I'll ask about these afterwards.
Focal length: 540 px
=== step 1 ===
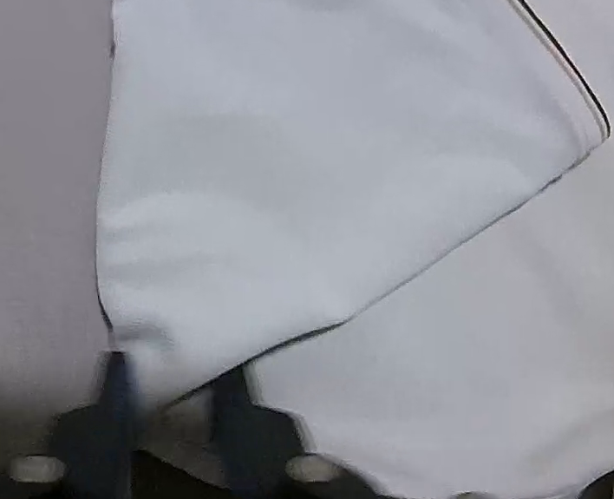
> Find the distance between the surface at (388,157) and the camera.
I'd estimate 6.3 inches.
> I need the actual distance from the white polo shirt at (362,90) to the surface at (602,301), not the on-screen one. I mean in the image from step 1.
The distance is about 5.2 inches.
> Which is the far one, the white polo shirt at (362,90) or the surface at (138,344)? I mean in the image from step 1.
The white polo shirt at (362,90) is the more distant one.
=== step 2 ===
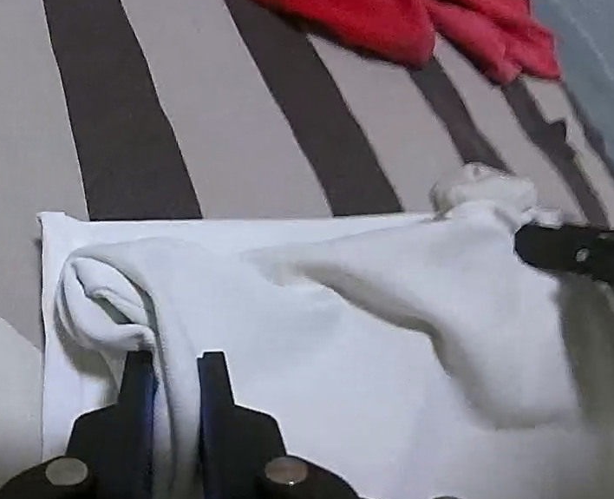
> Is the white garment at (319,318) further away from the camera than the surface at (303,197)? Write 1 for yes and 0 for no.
0
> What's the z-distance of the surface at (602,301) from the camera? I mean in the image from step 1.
Approximately 7.8 inches.
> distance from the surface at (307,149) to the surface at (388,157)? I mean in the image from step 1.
Somewhere around 1.1 inches.
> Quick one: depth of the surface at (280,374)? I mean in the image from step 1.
It's about 5.5 inches away.
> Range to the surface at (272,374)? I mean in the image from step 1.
Close to 5.4 inches.
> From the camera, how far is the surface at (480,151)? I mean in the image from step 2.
About 12.0 inches from the camera.
